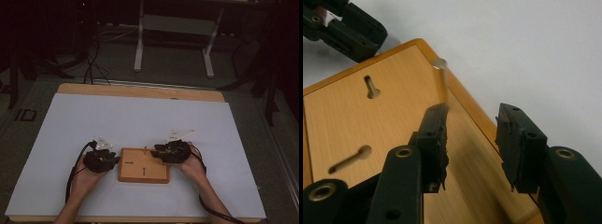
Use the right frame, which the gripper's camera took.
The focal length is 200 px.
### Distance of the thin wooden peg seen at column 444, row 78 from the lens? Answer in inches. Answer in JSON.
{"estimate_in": 5}

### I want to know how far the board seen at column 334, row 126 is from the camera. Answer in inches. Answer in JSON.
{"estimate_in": 6}

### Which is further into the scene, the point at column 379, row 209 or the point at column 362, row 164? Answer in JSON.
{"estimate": "point at column 362, row 164"}

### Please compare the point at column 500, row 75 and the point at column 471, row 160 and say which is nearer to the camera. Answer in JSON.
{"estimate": "point at column 471, row 160"}

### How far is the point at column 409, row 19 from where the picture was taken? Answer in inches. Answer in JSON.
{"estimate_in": 10}

